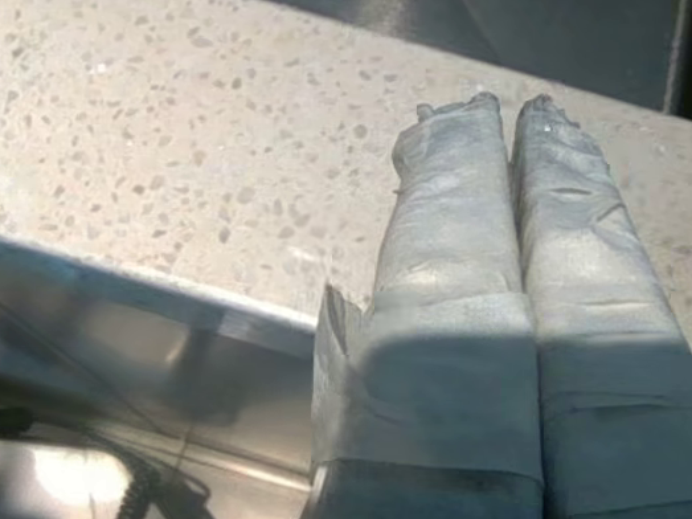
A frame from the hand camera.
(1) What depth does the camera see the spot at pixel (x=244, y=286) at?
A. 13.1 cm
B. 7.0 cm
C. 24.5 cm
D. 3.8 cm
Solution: C
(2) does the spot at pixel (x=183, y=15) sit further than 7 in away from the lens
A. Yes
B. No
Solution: A
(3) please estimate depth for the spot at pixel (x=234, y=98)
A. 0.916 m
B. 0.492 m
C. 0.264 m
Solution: C
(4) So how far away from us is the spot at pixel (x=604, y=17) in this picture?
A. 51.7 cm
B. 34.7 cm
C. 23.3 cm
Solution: A
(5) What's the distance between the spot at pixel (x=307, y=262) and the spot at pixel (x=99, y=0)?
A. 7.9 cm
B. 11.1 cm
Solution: B
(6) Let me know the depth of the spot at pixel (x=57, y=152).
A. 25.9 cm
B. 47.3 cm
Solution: A
